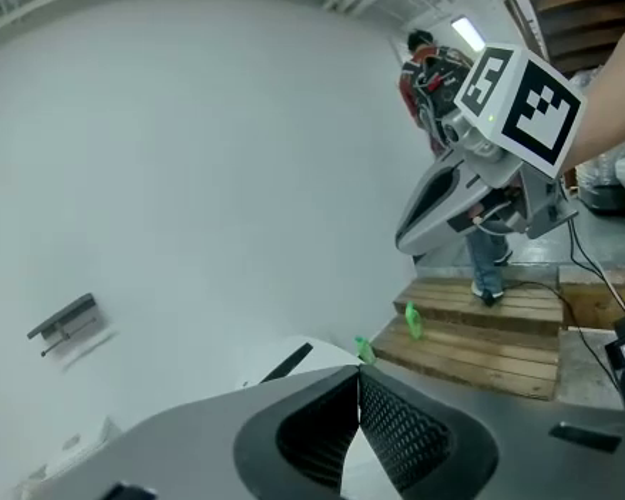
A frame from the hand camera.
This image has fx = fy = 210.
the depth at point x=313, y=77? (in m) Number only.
1.177
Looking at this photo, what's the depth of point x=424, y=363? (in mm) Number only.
926
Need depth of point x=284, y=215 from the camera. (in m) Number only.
1.057
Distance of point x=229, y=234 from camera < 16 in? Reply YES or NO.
NO
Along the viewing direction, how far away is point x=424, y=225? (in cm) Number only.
16.6
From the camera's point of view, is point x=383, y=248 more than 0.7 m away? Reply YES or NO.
YES
